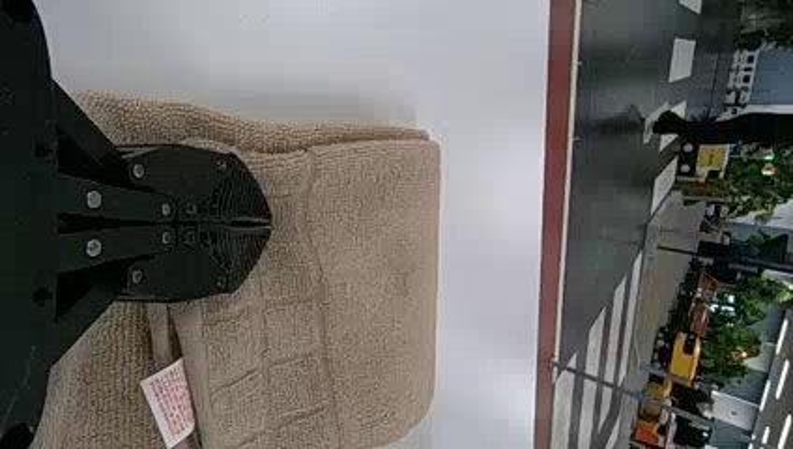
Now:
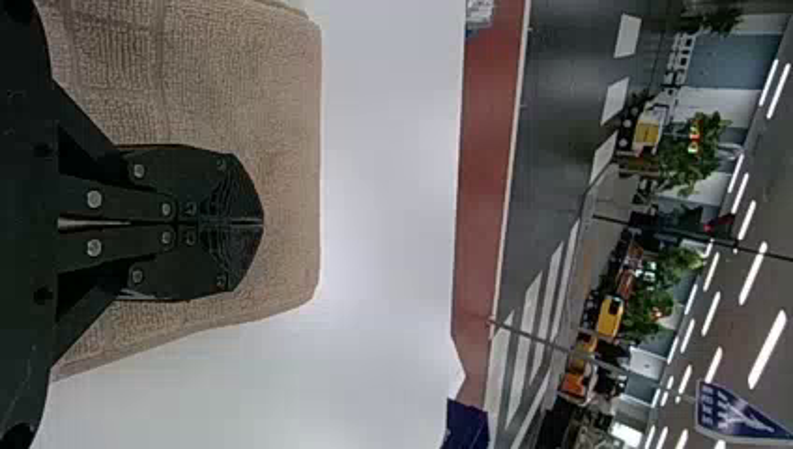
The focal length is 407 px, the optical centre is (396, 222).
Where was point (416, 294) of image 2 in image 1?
[508, 361]
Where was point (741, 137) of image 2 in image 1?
out of view
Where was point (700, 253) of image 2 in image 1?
[788, 284]
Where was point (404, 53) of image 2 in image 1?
[500, 125]
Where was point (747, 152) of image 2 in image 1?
out of view
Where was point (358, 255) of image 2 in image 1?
[458, 330]
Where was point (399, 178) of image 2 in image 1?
[494, 247]
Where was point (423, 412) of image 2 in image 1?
out of view
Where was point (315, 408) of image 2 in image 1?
out of view
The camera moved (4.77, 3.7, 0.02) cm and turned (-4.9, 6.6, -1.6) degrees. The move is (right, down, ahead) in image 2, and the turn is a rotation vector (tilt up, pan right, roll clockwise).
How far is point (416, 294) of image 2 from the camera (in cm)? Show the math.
Same point in image 1: (508, 361)
Lens distortion: small
Corrected for the turn = (508, 361) rotated by (4.9, -6.6, 1.6) degrees = (454, 323)
Shift in x = 454 − 416 = 38 px
Pixels from centre = 454 − 396 = 58 px
Depth = (focal length × move right − pixels from centre × move ahead) / shift = (407 × 4.77 − 58 × 0.02) / 38 = (1941.39 − 1.16) / 38 = 1940.23 / 38 = 51.1 cm
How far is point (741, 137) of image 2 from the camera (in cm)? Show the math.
Same point in image 1: out of view, so can't triangulate
Depth ≈ 867.2 cm
